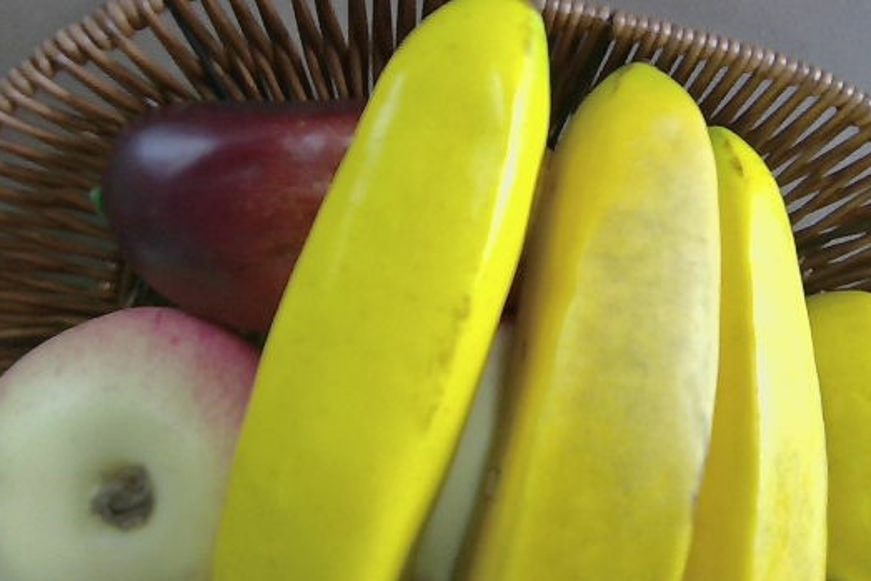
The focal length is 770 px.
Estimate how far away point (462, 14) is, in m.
0.149
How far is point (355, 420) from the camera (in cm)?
13.1
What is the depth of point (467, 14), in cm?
14.8
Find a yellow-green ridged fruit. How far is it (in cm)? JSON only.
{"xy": [380, 338], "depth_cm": 13.1}
